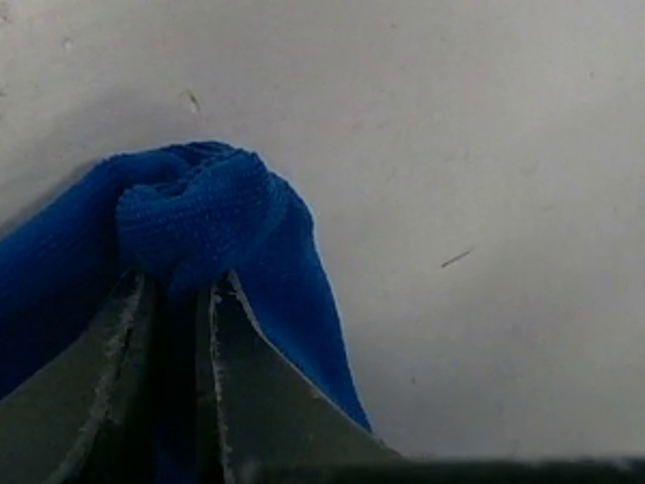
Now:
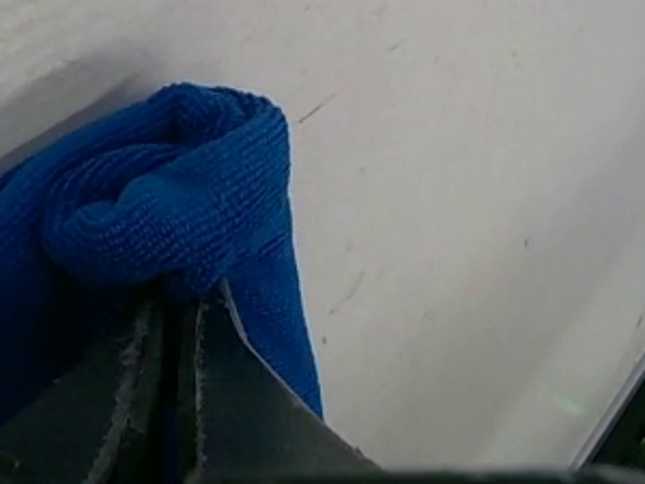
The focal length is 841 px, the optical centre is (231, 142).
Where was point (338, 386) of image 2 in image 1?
out of view
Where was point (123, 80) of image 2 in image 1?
hidden
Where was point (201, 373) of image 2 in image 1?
on the gripper
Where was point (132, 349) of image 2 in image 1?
on the gripper
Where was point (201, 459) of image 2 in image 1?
on the gripper
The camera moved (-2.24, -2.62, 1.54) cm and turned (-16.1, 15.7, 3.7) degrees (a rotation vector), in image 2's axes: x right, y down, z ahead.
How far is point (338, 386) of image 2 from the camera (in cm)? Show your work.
Same point in image 1: out of view, so can't triangulate
Depth ≈ 23.6 cm
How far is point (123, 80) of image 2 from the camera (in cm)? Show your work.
Same point in image 1: hidden, so can't triangulate
Depth ≈ 15.7 cm
